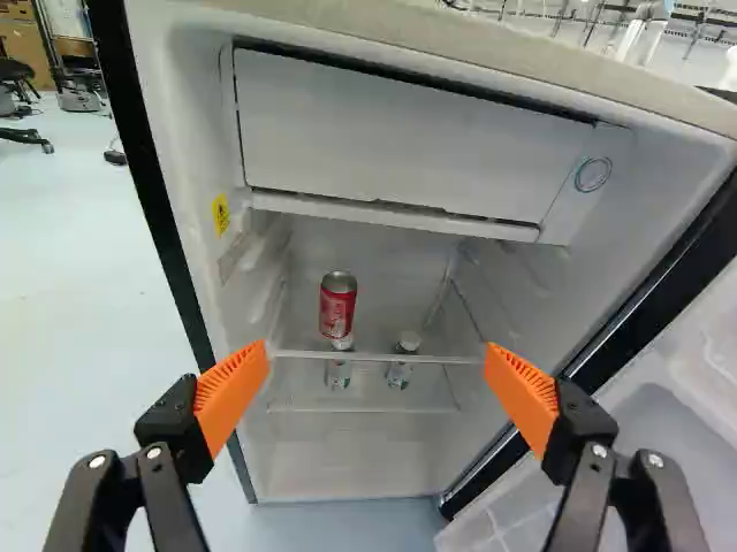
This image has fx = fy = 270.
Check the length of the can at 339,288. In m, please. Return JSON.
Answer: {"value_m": 0.118}
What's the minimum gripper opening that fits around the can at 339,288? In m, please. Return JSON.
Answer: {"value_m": 0.054}
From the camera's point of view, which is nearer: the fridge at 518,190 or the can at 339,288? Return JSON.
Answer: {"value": "fridge"}
